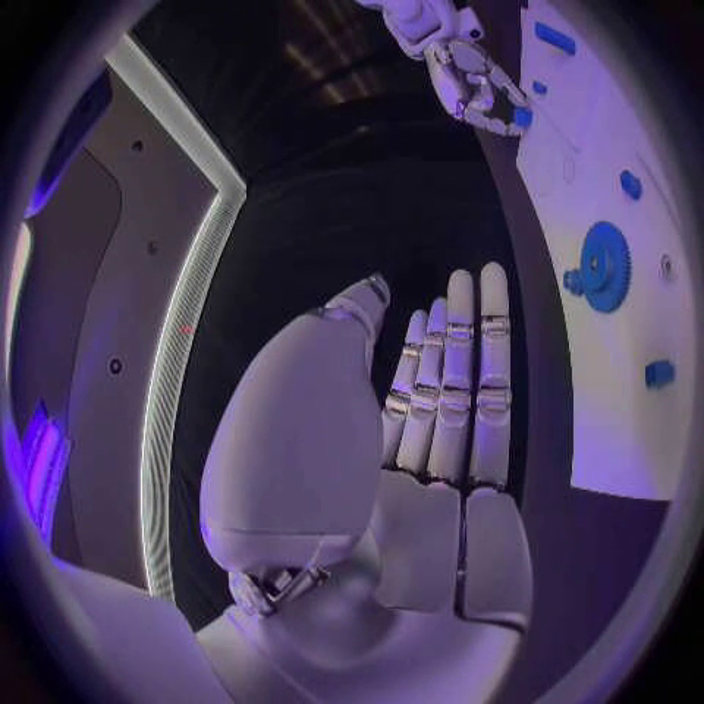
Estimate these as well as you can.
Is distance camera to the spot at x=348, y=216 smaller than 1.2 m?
Yes.
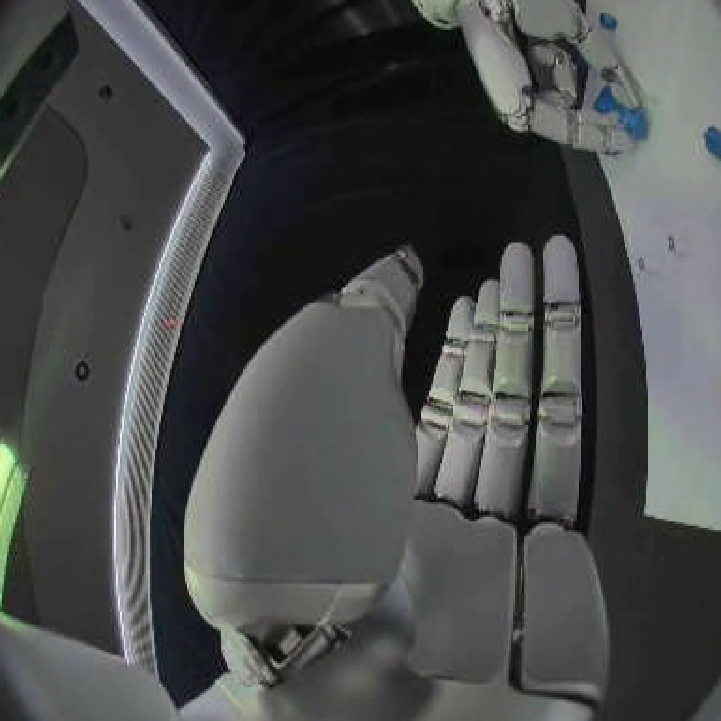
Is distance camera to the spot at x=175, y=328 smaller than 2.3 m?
Yes.
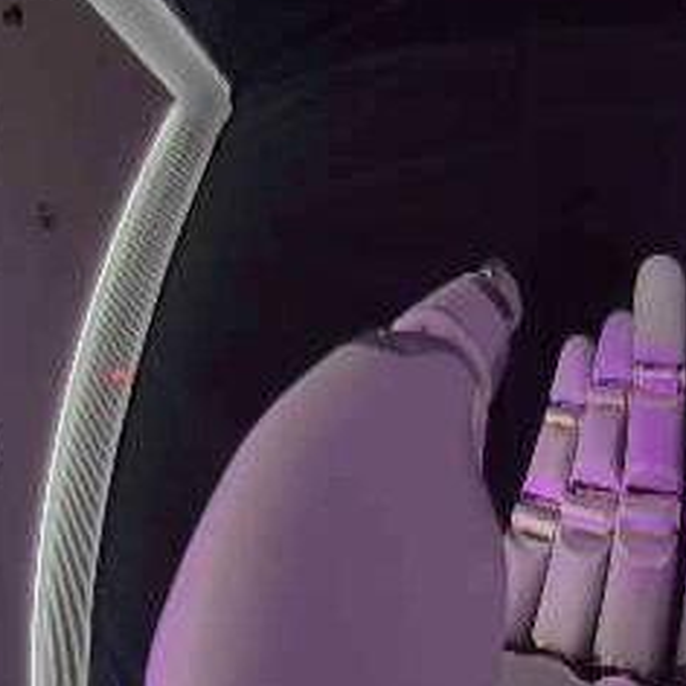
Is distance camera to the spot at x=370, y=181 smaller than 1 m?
Yes.
